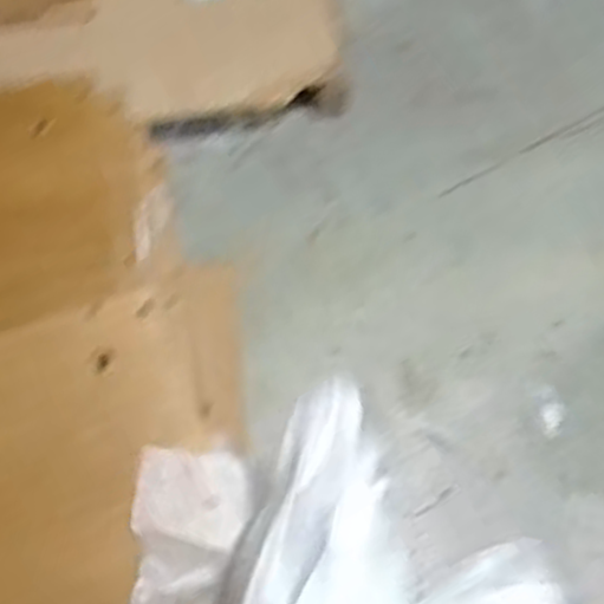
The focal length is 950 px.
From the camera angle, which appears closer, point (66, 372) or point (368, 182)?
point (66, 372)

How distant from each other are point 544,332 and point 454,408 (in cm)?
15.5

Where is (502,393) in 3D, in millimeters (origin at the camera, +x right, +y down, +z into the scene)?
(250, 113, 1208)

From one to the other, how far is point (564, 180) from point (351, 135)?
0.29 metres

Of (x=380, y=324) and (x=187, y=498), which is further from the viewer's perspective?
(x=380, y=324)

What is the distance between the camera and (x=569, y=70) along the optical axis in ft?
4.45

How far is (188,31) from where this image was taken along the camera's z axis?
1.22m

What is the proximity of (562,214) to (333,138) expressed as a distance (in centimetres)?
31.7

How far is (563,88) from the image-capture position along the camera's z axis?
134.8 centimetres

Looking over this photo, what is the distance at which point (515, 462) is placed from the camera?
3.882 feet

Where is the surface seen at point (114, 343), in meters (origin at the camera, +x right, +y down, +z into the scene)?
(-0.165, 0.036, 0.824)

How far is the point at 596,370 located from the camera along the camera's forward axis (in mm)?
1218

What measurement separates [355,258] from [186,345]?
0.27 meters

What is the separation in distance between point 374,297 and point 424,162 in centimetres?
20.6

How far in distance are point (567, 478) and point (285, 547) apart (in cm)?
67.1

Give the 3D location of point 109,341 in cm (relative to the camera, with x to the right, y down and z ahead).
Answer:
(-16.9, 3.4, 82.3)

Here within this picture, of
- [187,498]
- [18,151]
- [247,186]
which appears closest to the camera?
[187,498]

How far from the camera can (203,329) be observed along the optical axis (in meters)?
1.11

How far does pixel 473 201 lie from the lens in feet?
4.16

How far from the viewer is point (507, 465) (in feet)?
3.87

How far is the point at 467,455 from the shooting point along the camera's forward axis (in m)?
1.18

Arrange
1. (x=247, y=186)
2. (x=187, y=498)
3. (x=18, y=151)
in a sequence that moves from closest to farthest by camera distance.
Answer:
(x=187, y=498) < (x=18, y=151) < (x=247, y=186)
